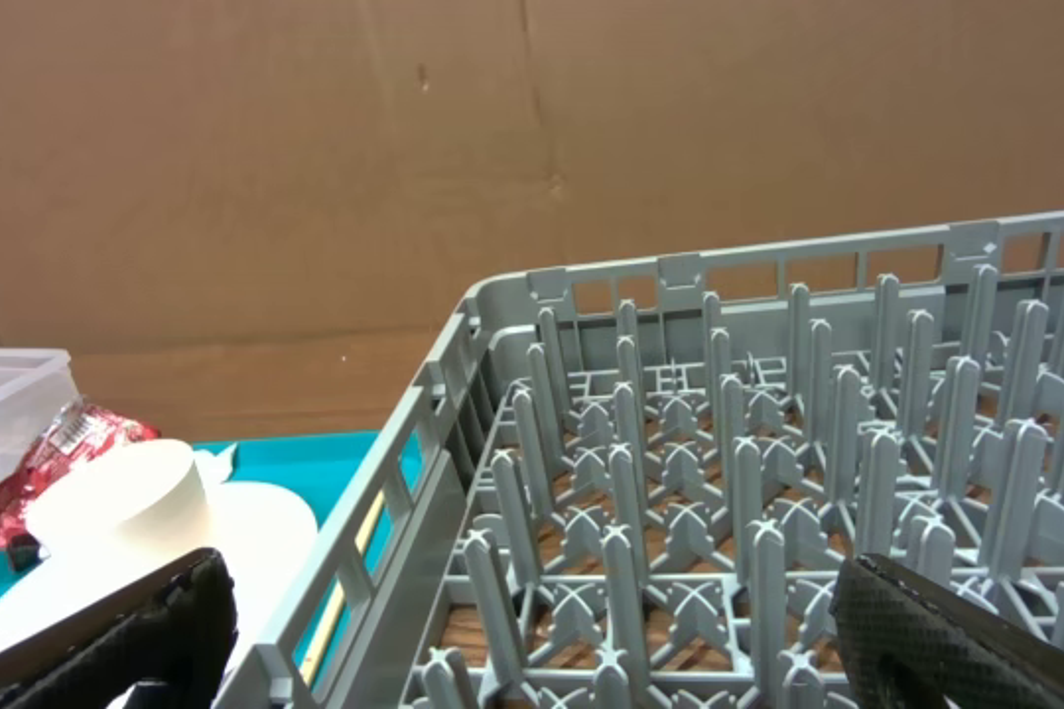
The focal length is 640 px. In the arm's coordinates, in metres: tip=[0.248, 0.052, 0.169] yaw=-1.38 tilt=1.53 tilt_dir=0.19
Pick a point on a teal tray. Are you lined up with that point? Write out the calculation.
Teal tray: at (306, 463)
Going straight down, the gripper lands: below the image
Gap right in the image ~ -0.204 m
Gap up in the image ~ 0.314 m
Image right, in the arm's axes = (cos(yaw), sin(yaw)) = (cos(-1.38), sin(-1.38)) = (0.190, -0.982)
Image up, in the arm's axes = (-sin(yaw), cos(yaw)) = (0.982, 0.190)
Move = gap right * image right + gap up * image up = -0.204 * (0.190, -0.982) + 0.314 * (0.982, 0.190) = (0.270, 0.260) m
Target = tip + move = (0.248, 0.052) + (0.270, 0.260) = (0.518, 0.312) m
Length of the move = sqrt(0.270**2 + 0.260**2) = 0.375 m
Lined up (within 0.02 m)? 0.375 >= 0.02, so no
